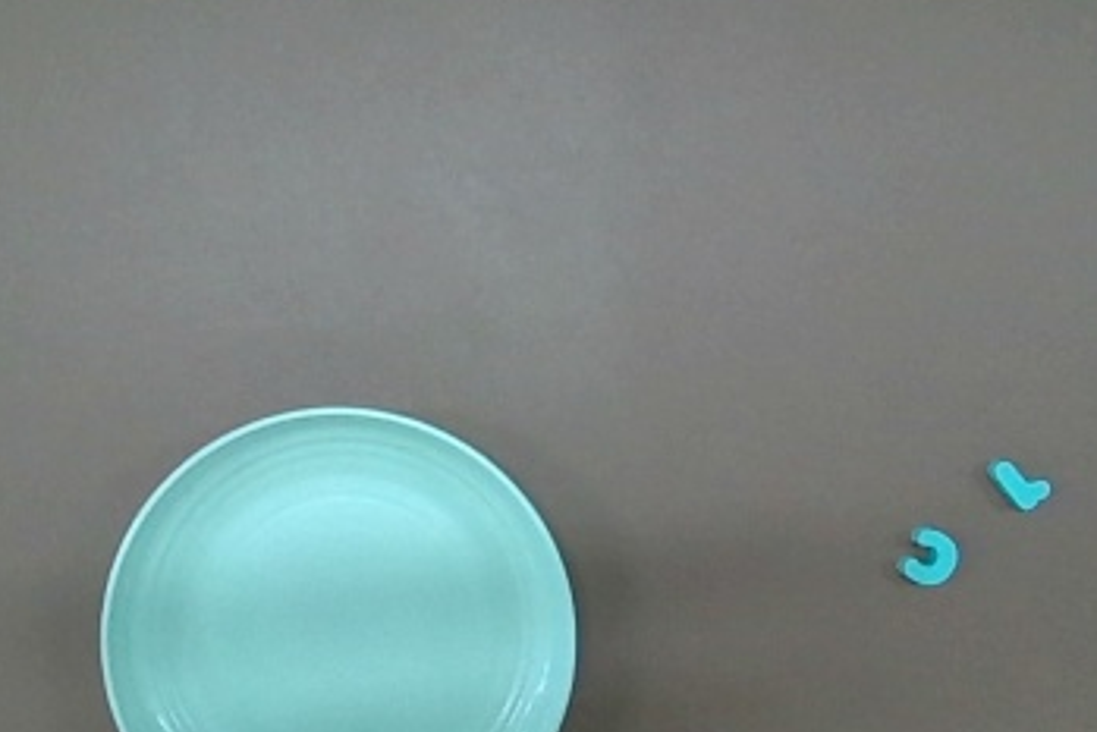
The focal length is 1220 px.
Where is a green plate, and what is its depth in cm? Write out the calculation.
Location: (341, 607)
Edge pixels: (105, 640), (573, 640)
Apparent size = 573 - 105 = 468 px
True size ≈ 19.7 cm
Distance = focal length · true size / apparent size = 1220 · 19.7 / 468 = 51.4 cm
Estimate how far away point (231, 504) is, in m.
0.525
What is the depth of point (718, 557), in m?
0.539
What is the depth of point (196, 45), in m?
0.521
